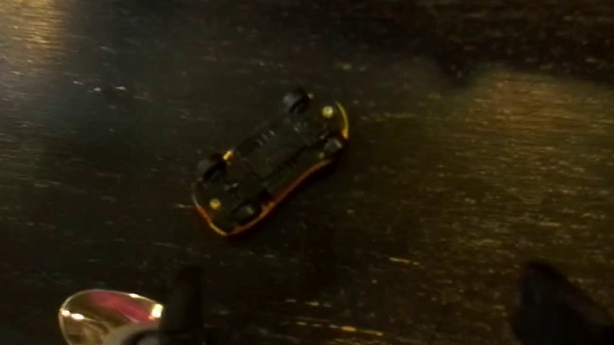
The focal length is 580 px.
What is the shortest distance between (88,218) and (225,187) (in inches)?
2.73

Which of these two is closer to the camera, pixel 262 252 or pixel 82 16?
pixel 262 252

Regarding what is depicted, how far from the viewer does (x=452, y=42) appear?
25.5cm

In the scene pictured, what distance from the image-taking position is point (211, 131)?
26.1 centimetres

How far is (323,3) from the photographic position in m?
0.26

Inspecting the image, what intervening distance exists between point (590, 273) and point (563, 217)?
24 mm

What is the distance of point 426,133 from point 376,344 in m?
0.09

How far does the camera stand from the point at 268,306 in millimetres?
245

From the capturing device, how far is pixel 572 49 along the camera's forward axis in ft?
0.82

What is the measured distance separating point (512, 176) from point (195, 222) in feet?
0.44

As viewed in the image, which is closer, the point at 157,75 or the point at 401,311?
the point at 401,311

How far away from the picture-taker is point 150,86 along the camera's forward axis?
10.47 inches

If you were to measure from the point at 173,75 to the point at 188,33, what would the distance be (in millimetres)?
21

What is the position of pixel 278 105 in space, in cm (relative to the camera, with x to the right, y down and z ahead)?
(-1.3, -2.9, 25.8)

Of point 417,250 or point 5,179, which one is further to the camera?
point 5,179

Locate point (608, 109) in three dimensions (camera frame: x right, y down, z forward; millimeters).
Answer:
(119, -24, 244)

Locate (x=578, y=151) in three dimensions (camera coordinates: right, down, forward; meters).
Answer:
(0.107, -0.008, 0.242)

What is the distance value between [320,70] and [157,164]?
0.277ft

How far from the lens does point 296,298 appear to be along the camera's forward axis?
0.24 meters

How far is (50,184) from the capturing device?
0.864 feet

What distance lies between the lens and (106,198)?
26.0 cm
